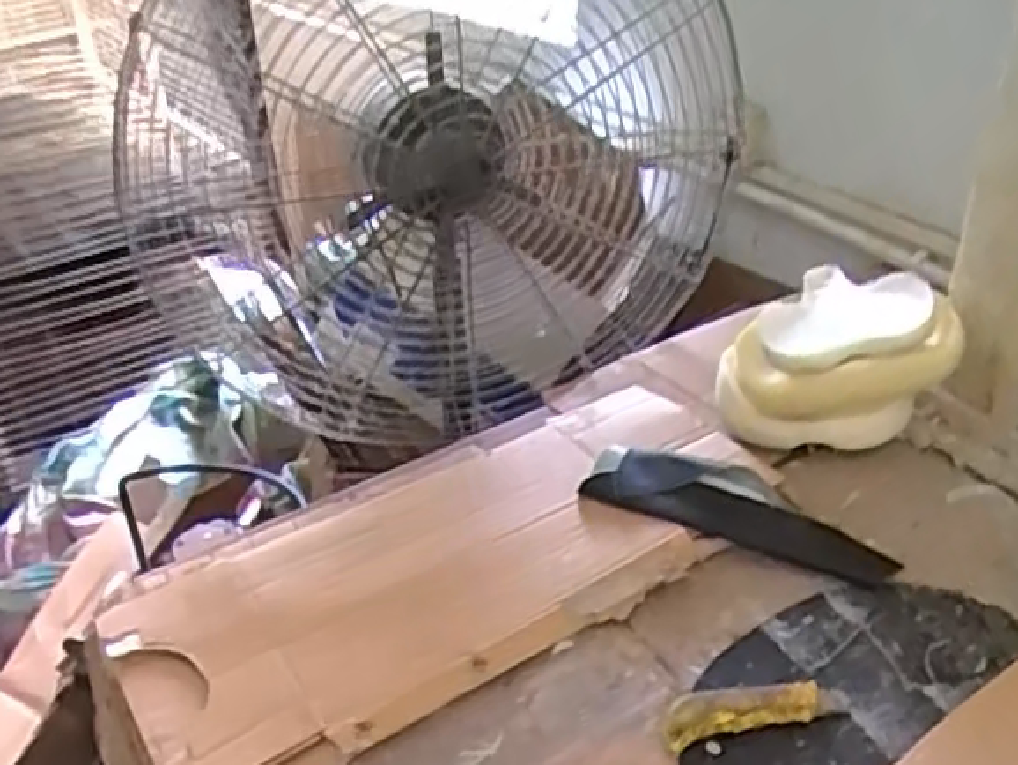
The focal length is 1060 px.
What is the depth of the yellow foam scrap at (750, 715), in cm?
80.7
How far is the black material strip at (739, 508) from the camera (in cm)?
97.6
